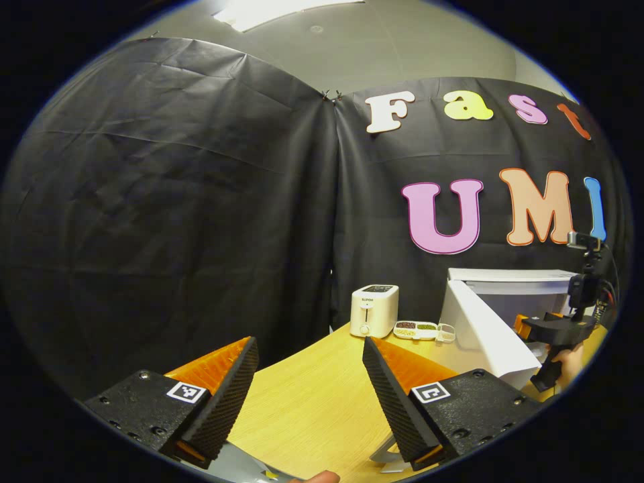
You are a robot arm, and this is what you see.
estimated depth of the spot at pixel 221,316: 0.510 metres
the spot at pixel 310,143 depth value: 0.829 metres
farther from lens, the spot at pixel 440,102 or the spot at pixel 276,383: the spot at pixel 440,102
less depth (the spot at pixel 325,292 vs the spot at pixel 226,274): the spot at pixel 226,274
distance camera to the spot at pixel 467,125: 0.595 metres
